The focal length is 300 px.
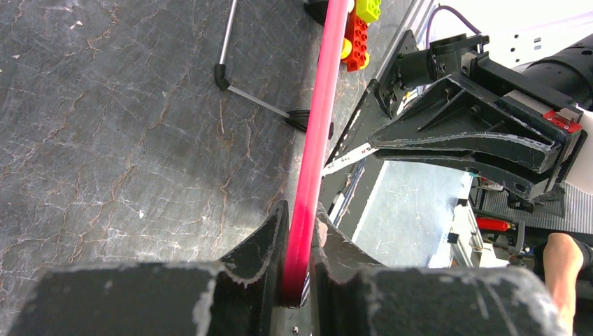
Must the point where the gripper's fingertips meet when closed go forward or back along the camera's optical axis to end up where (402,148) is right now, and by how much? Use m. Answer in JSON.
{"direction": "forward", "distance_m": 0.091}

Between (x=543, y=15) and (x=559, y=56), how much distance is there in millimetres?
620

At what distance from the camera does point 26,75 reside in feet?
0.657

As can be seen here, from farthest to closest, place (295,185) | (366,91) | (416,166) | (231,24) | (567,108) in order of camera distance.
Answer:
(416,166) → (366,91) → (295,185) → (231,24) → (567,108)

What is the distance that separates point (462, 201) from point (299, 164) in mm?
650

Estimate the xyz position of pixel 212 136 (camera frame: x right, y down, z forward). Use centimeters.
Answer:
(-8.8, -3.2, 30.1)

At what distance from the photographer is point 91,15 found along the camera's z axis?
0.226 m

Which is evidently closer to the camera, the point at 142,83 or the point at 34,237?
the point at 34,237

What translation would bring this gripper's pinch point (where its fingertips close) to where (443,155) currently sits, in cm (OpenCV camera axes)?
(11.3, -2.9, 8.5)

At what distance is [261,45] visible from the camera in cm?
34.3

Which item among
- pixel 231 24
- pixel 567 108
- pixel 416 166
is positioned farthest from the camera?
pixel 416 166

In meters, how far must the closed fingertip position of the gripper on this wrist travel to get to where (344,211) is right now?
0.319

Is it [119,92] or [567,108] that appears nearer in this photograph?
[567,108]

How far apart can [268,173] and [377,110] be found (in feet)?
0.879

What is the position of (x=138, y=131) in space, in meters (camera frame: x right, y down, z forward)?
(-0.135, -0.031, 0.251)

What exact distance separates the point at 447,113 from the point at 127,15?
0.268 metres

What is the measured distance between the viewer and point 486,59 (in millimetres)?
223

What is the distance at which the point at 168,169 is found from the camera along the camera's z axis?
0.270 meters

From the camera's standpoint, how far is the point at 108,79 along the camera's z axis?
0.768 feet

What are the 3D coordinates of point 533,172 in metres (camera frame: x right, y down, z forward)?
(0.158, 0.003, 0.204)

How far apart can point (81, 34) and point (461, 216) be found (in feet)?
2.901

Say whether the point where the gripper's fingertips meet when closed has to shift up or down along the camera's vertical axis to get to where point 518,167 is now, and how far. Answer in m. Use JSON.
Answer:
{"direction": "up", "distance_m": 0.019}

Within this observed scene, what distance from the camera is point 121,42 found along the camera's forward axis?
0.787ft

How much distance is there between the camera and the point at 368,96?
507 millimetres

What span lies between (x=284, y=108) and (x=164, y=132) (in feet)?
0.491

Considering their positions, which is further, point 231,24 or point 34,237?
point 231,24

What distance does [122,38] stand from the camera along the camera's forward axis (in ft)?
0.789
